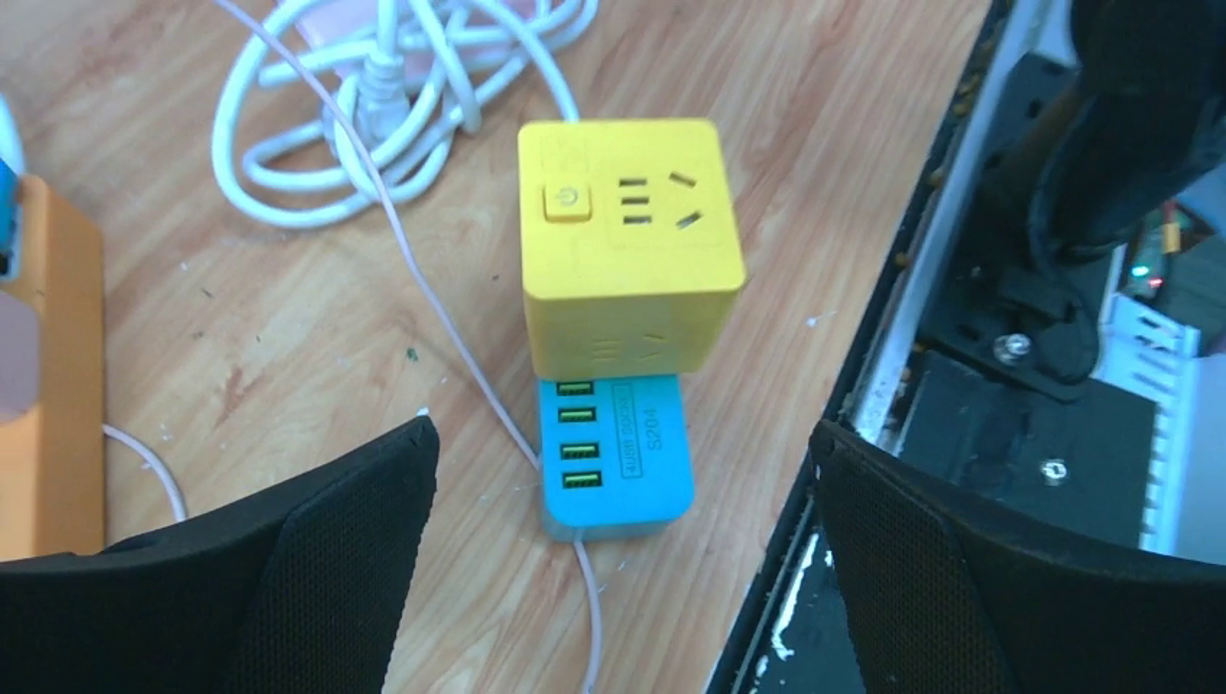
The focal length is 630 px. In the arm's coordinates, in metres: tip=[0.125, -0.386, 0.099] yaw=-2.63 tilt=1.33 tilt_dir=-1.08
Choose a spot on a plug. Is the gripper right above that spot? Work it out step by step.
Plug: pixel (615, 447)
Spot straight below the gripper: (609, 488)
Offset right in the picture ≈ 0.001 m
Offset up in the picture ≈ 0.014 m
Picture right, in the arm's axes = (cos(yaw), sin(yaw)) = (cos(-2.63), sin(-2.63)) = (-0.872, -0.490)
Picture up, in the arm's axes = (-sin(yaw), cos(yaw)) = (0.490, -0.872)
Move = offset right × picture right + offset up × picture up = 0.001 × (-0.872, -0.490) + 0.014 × (0.490, -0.872) = (0.006, -0.013) m
New position = tip + move = (0.125, -0.386) + (0.006, -0.013) = (0.131, -0.399) m
Length of the move = √(0.006² + (-0.013)²) = 0.014 m
Lined up (within 0.02 m)? 0.014 < 0.02, so yes
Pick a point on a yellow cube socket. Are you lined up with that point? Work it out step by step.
Yellow cube socket: pixel (628, 217)
Spot straight below the gripper: (609, 488)
Offset right in the picture ≈ 0.001 m
Offset up in the picture ≈ 0.058 m
Picture right, in the arm's axes = (cos(yaw), sin(yaw)) = (cos(-2.63), sin(-2.63)) = (-0.872, -0.490)
Picture up, in the arm's axes = (-sin(yaw), cos(yaw)) = (0.490, -0.872)
Move = offset right × picture right + offset up × picture up = 0.001 × (-0.872, -0.490) + 0.058 × (0.490, -0.872) = (0.028, -0.051) m
New position = tip + move = (0.125, -0.386) + (0.028, -0.051) = (0.153, -0.437) m
Length of the move = √(0.028² + (-0.051)²) = 0.058 m
Lined up (within 0.02 m)? 0.058 ≥ 0.02, so no
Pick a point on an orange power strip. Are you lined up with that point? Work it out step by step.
Orange power strip: pixel (52, 477)
Spot straight below the gripper: (609, 488)
Offset right in the picture ≈ -0.173 m
Offset up in the picture ≈ -0.002 m
Picture right, in the arm's axes = (cos(yaw), sin(yaw)) = (cos(-2.63), sin(-2.63)) = (-0.872, -0.490)
Picture up, in the arm's axes = (-sin(yaw), cos(yaw)) = (0.490, -0.872)
Move = offset right × picture right + offset up × picture up = -0.173 × (-0.872, -0.490) + (-0.002) × (0.490, -0.872) = (0.150, 0.087) m
New position = tip + move = (0.125, -0.386) + (0.150, 0.087) = (0.275, -0.299) m
Length of the move = √(0.150² + 0.087²) = 0.173 m
Lined up (within 0.02 m)? 0.173 ≥ 0.02, so no
